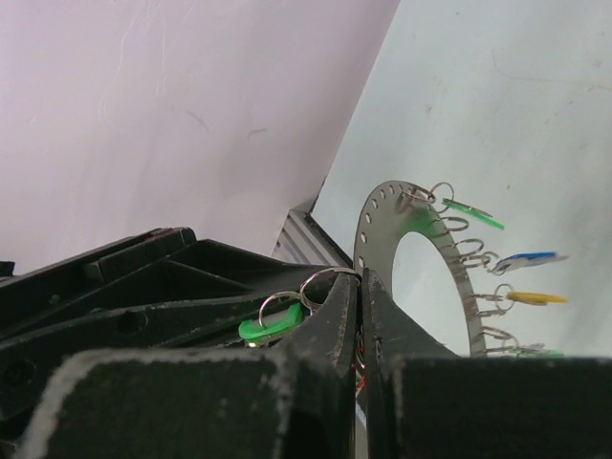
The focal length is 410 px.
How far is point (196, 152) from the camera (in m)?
0.66
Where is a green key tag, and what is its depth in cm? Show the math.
Location: (279, 317)
Edge pixels: (241, 337), (303, 315)
Size in the image = √((303 − 241)² + (337 − 315)²) = 66 px
True size ≈ 2.3 cm
Depth = focal length × true size ÷ size in the image = 410 × 2.3 ÷ 66 = 14.3 cm
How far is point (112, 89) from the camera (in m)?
0.56
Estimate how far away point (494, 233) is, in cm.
42.9
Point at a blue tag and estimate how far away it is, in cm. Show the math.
Location: (521, 260)
Edge pixels: (494, 267), (557, 253)
Size in the image = √((557 − 494)² + (267 − 253)²) = 65 px
True size ≈ 6.2 cm
Depth = focal length × true size ÷ size in the image = 410 × 6.2 ÷ 65 = 39.1 cm
